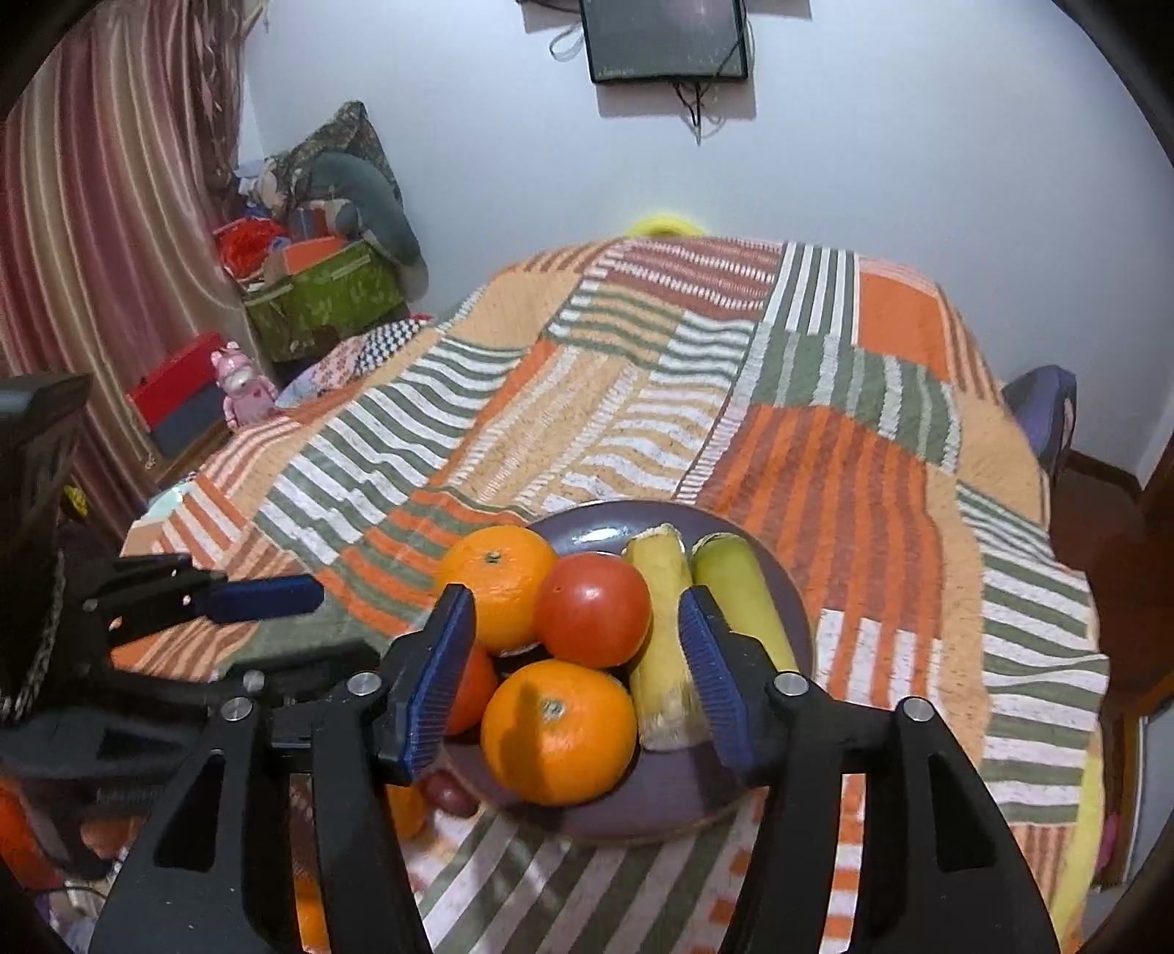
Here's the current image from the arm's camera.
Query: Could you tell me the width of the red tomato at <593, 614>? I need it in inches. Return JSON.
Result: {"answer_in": 1.8}
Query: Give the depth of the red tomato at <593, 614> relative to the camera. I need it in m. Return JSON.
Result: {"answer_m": 0.170}
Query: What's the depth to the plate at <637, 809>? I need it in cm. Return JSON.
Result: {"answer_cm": 15.2}
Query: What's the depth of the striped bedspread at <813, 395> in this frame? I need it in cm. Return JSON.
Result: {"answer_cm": 33.6}
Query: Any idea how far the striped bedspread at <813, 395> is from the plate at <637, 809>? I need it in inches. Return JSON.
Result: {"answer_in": 12.9}
